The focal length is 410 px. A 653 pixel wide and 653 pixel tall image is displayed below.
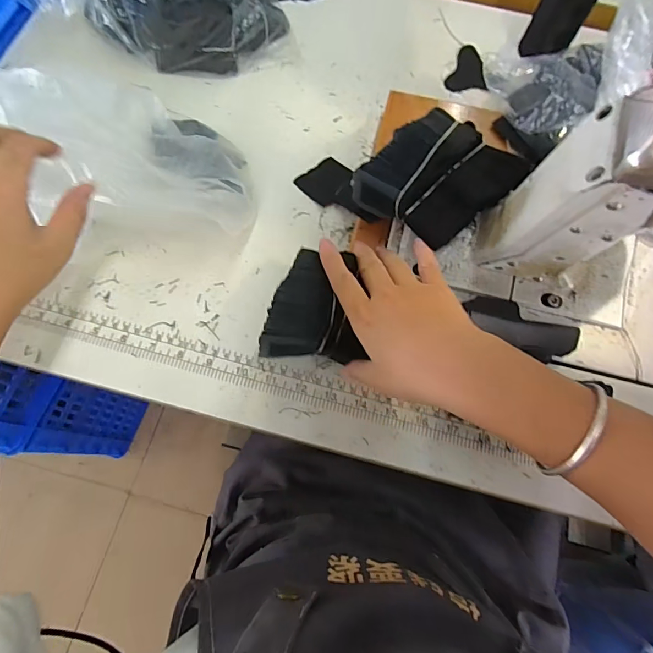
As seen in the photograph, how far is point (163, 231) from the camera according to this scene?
1.245 feet

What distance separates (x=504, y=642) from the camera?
291 mm

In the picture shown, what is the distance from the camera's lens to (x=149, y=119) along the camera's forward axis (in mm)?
353

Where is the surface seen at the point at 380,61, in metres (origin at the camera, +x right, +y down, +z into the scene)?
(0.059, -0.292, 0.455)

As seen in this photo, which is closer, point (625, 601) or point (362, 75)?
point (362, 75)

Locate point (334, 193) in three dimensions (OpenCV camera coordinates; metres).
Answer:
(0.008, -0.128, 0.397)

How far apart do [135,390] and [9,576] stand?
2.986 ft

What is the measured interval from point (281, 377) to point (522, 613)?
1.118ft

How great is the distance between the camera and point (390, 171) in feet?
1.093

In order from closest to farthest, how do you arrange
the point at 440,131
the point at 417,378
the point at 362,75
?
the point at 417,378
the point at 440,131
the point at 362,75

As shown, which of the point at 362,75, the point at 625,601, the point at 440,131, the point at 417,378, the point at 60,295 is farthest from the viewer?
the point at 625,601

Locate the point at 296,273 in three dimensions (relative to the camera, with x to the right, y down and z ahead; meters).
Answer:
(-0.023, -0.041, 0.321)

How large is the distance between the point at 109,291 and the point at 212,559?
1.042 ft

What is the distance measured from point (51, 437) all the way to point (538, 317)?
0.797 metres

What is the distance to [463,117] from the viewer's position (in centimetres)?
40.1

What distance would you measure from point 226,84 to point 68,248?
27.3 cm

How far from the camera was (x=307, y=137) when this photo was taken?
0.421 m

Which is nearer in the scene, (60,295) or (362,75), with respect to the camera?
(60,295)

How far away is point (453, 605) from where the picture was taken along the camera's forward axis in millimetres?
295

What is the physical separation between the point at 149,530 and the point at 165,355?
841 mm

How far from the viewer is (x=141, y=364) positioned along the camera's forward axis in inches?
13.58

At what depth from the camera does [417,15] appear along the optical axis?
47.6 cm
